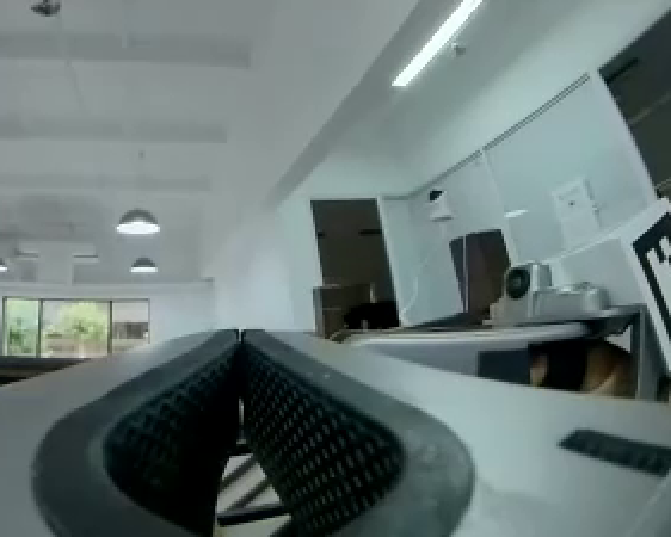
Seen from the camera, the point at <564, 211> lies at a depth of 3.56 m.
For the point at <314, 82> versus the point at <280, 196>, closer to the camera is the point at <314, 82>.
Of the point at <139, 142> and the point at <526, 196>, the one sitting further away is the point at <139, 142>.
